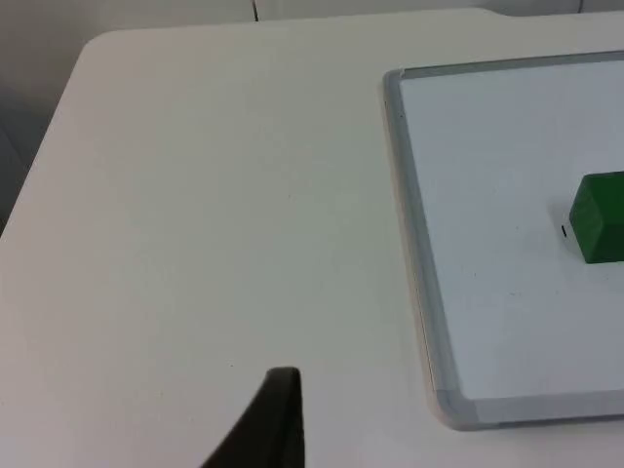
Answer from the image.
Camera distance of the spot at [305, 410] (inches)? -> 15.8 inches
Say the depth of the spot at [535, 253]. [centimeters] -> 47.1 centimeters
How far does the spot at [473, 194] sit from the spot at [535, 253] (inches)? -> 3.0 inches
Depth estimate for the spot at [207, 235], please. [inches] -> 20.0 inches
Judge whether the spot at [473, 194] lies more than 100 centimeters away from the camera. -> no
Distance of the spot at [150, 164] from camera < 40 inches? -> yes
